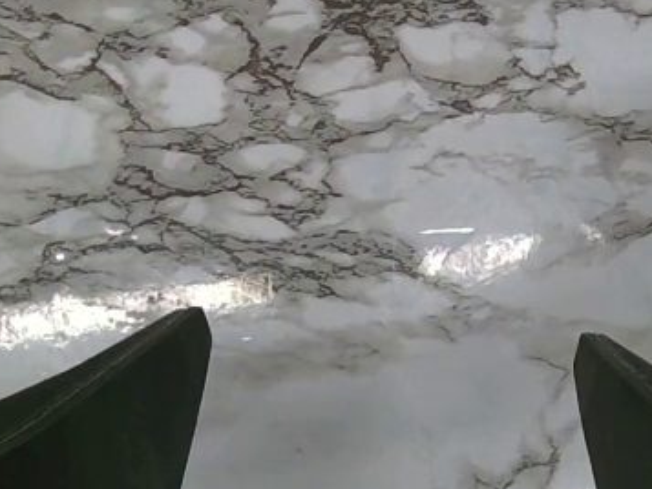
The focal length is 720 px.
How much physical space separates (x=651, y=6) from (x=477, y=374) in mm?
154

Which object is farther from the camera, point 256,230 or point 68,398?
point 256,230

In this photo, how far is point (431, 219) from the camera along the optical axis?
9.40 inches

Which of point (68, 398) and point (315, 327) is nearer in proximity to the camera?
point (68, 398)

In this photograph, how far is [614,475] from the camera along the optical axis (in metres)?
0.117

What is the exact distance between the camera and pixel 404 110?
0.243m

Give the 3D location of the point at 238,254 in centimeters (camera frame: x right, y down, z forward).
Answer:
(-2.7, 0.3, 23.1)

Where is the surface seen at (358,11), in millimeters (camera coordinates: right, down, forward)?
(12, -79, 247)

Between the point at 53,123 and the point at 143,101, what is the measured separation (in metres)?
0.027

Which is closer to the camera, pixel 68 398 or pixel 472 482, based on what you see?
pixel 68 398

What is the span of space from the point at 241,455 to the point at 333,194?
87 millimetres

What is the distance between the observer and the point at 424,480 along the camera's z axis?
226mm

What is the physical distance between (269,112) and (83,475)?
0.153 meters

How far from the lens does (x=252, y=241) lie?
0.232 meters

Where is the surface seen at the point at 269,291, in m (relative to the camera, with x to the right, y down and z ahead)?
(-0.017, 0.015, 0.231)

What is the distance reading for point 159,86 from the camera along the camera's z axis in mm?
237

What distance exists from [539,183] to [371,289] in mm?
70

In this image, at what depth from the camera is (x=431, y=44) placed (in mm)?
248

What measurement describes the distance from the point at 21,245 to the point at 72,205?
19 millimetres

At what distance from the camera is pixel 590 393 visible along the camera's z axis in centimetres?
13.3

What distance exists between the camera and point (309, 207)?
0.236m
